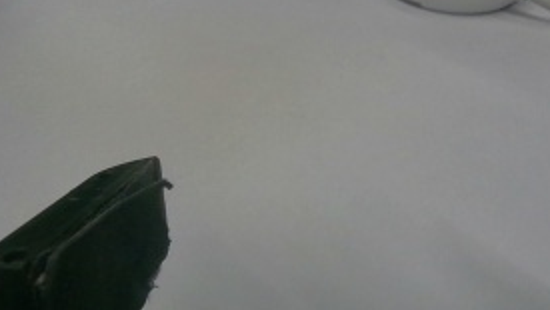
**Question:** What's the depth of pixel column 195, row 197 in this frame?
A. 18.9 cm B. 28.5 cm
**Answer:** A.

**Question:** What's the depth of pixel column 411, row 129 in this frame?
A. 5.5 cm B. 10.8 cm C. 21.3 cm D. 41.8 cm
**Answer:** C.

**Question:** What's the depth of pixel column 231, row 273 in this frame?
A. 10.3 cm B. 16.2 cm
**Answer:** B.

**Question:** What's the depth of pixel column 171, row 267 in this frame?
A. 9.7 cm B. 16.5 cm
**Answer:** B.

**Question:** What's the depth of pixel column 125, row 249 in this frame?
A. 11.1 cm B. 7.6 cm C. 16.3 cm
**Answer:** B.

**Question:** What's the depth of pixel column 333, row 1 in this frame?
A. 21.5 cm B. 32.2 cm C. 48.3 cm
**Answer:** B.

